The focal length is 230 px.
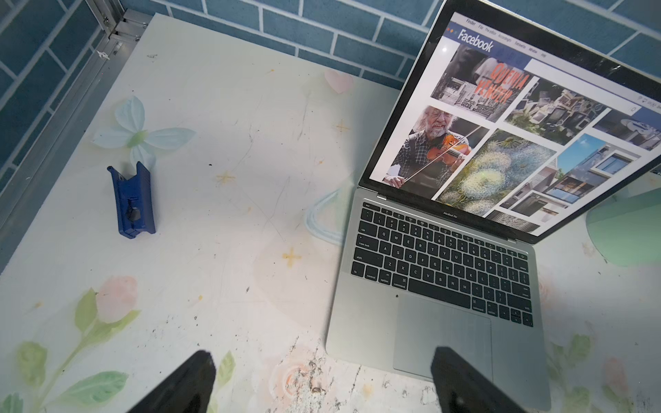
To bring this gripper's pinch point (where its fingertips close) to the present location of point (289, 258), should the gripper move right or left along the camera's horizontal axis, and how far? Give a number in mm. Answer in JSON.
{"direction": "left", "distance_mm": 44}

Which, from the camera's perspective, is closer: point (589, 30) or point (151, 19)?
point (589, 30)

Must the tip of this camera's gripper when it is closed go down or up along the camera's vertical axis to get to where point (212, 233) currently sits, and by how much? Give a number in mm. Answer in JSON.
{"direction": "up", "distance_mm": 36}

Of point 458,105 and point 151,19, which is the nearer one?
point 458,105

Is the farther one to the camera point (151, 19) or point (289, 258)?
point (151, 19)

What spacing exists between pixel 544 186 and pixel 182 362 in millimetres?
459

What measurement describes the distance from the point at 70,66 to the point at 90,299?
0.353 meters

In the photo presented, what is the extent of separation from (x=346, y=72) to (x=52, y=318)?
0.514 meters

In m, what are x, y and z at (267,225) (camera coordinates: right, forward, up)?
(-0.074, 0.305, -0.006)

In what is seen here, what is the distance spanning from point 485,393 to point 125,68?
501 mm

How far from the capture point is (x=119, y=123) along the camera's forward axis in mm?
309

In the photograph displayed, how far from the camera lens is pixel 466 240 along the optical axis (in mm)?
351

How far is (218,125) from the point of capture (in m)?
0.337

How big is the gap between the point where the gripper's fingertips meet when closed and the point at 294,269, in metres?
0.202

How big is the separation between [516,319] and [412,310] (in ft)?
0.529

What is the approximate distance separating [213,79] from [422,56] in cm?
30.7

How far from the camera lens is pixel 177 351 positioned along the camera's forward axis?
244mm

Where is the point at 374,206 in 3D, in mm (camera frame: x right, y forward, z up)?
(74, 335, 19)

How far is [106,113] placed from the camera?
310 millimetres

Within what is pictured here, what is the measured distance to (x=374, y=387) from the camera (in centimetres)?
27.1

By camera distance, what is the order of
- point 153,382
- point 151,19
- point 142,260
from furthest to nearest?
point 151,19, point 142,260, point 153,382

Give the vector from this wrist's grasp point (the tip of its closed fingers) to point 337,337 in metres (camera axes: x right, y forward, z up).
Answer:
(0.017, 0.180, -0.079)

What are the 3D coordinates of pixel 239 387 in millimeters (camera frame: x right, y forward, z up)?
(-88, 245, -164)

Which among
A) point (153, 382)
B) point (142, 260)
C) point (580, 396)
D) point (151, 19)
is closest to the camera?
point (153, 382)

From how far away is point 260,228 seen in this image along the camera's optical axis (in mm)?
302

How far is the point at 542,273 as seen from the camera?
0.369 m

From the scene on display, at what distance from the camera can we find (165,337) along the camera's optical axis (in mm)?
246
